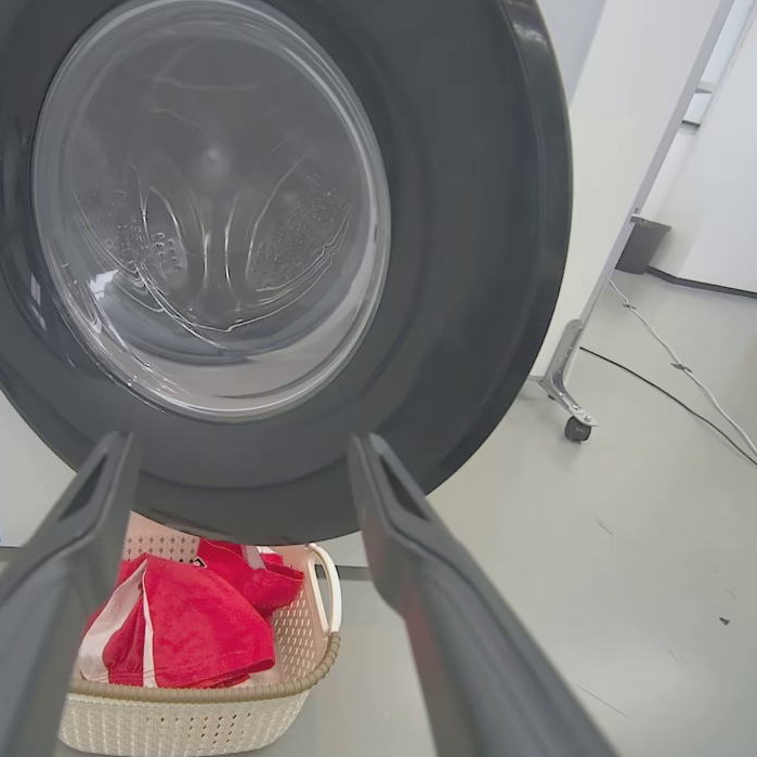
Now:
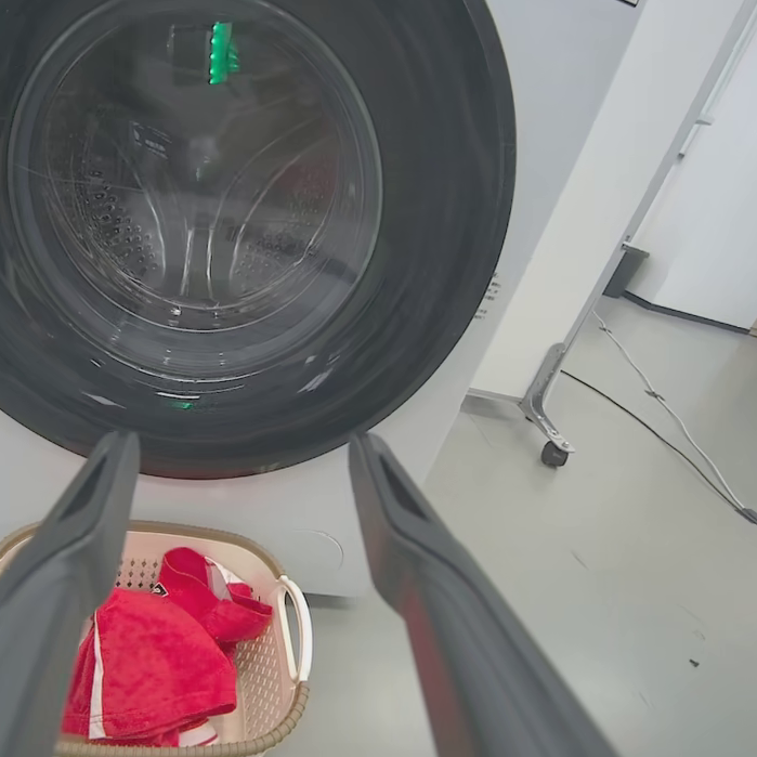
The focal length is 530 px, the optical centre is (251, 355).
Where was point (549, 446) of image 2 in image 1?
[572, 421]
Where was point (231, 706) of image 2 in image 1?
[269, 662]
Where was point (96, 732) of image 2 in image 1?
[150, 685]
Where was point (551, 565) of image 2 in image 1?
[577, 534]
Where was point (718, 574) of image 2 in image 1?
[749, 537]
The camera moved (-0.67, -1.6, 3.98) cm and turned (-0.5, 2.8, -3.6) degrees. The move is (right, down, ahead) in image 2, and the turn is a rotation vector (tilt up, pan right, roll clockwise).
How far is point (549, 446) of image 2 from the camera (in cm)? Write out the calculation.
Match in image 1: (572, 421)
Lens distortion: small
Corrected for the turn = (572, 421) rotated by (0.5, -2.8, 3.6) degrees = (533, 433)
Disparity in x = 533 - 549 = -16 px
Pixels from centre = 533 - 251 = 282 px
Depth = (focal length × move right - pixels from centre × move ahead) / disparity = (530 × (-0.67) - 282 × 3.98) / (-16) = (-355.1 - 1122.36) / (-16) = -1477.46 / (-16) = 92.3 cm
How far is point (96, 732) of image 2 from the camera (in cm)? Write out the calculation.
Match in image 1: (150, 685)
Lens distortion: too large to triangulate
Depth by eye ≈ 35.3 cm
